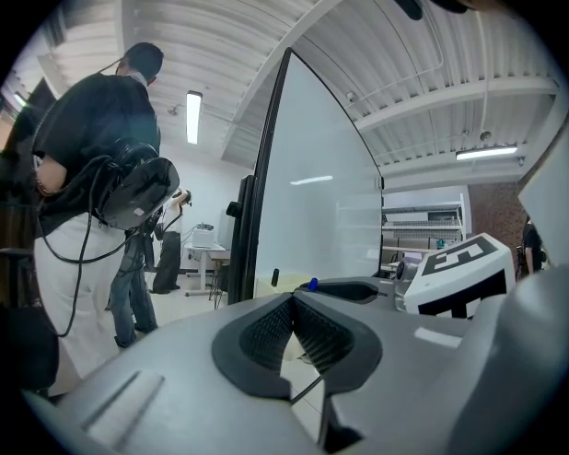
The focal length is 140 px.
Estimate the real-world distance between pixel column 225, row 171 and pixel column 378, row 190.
324 cm
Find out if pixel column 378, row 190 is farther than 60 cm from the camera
yes
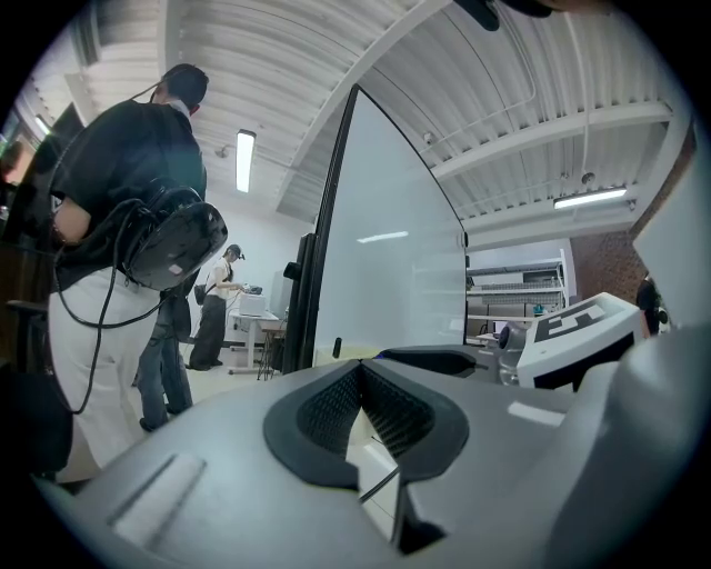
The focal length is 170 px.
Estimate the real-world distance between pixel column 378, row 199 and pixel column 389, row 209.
5 cm
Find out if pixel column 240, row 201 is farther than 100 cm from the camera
yes
